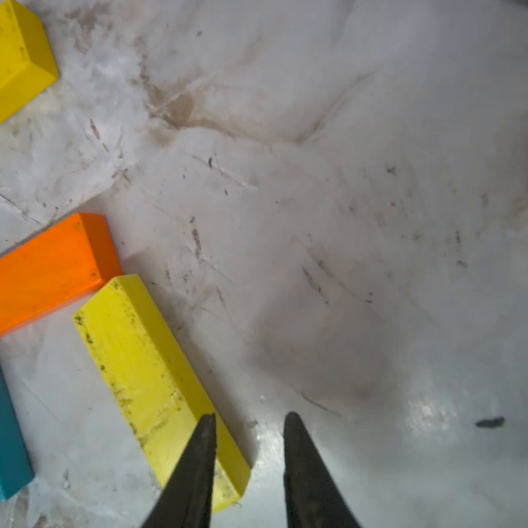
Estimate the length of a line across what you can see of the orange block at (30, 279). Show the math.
True span ≈ 3.0 cm
Edges: (15, 249), (48, 313)
Span in pixels = √((48 - 15)² + (313 - 249)²) = 72 px
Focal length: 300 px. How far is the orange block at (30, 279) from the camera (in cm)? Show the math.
Depth = focal length · true span / span in pixels = 300 · 3.0 / 72 = 12.5 cm
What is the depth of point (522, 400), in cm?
9.2
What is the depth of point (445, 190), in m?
0.10
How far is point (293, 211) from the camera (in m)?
0.11
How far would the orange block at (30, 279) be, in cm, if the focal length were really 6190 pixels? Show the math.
Depth = focal length · true span / span in pixels = 6190 · 3.0 / 72 = 257.9 cm
